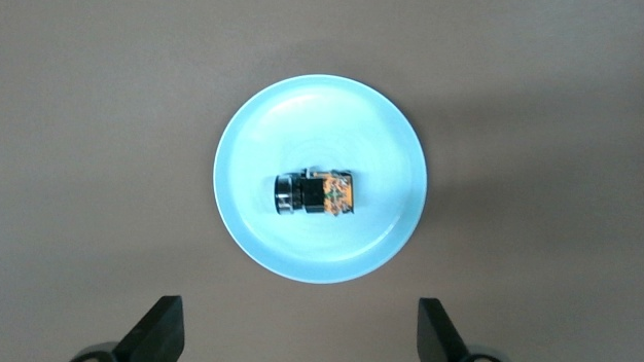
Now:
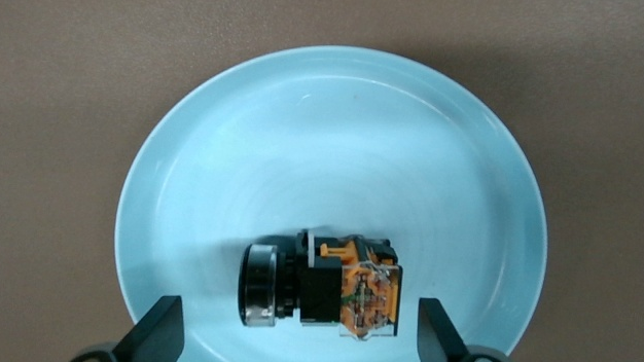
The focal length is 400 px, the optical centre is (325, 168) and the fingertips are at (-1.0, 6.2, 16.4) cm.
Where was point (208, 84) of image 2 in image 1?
[254, 98]
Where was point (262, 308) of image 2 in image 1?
[286, 204]
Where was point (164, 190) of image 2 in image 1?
[234, 152]
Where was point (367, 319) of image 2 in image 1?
[338, 205]
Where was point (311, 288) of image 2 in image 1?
[308, 189]
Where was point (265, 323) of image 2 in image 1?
[289, 212]
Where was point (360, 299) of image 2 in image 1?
[333, 195]
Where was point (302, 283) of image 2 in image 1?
[304, 187]
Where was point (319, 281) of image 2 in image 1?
[312, 185]
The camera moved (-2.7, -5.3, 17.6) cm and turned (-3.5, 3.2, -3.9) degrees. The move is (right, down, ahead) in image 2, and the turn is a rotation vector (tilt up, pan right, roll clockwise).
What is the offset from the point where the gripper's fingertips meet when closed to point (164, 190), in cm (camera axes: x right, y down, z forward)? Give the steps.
Same point in image 1: (234, 152)
Lens distortion: small
Corrected for the turn = (234, 152) rotated by (3.5, -3.2, 3.9) degrees = (212, 120)
Parallax in y = 120 - 190 = -70 px
Pixels from centre = 120 - 168 = -48 px
Depth = (focal length · move down - pixels from centre · move ahead) / parallax = (400 · (-5.3) - (-48) · 17.6) / (-70) = (-2120 - (-844.8)) / (-70) = -1275.2 / (-70) = 18.2 cm
Right of the camera = (x - centre x) · depth / focal length = (164 - 325) · 18.2 / 400 = -7.3 cm
Down from the camera = (y - centre y) · depth / focal length = (190 - 168) · 18.2 / 400 = 1.0 cm
From the fingertips = (right, down, depth) - fingertips = (-7.3, 1.0, 18.2) - (-1.0, 6.2, 16.4) = (-6.3, -5.2, 1.8) cm
Is that point where the fingertips would close? no
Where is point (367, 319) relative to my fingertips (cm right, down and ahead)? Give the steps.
Same point in image 1: (338, 205)
Lens distortion: small
Corrected for the turn = (338, 205) rotated by (3.5, -3.2, 3.9) degrees = (314, 181)
Parallax in y = 181 - 319 = -138 px
Pixels from centre = 181 - 168 = 13 px
Depth = (focal length · move down - pixels from centre · move ahead) / parallax = (400 · (-5.3) - 13 · 17.6) / (-138) = (-2120 - 228.8) / (-138) = -2348.8 / (-138) = 17.0 cm
Right of the camera = (x - centre x) · depth / focal length = (367 - 325) · 17.0 / 400 = 1.8 cm
Down from the camera = (y - centre y) · depth / focal length = (319 - 168) · 17.0 / 400 = 6.4 cm
From the fingertips = (right, down, depth) - fingertips = (1.8, 6.4, 17.0) - (-1.0, 6.2, 16.4) = (2.8, 0.2, 0.6) cm
Is that point where the fingertips would close? maybe
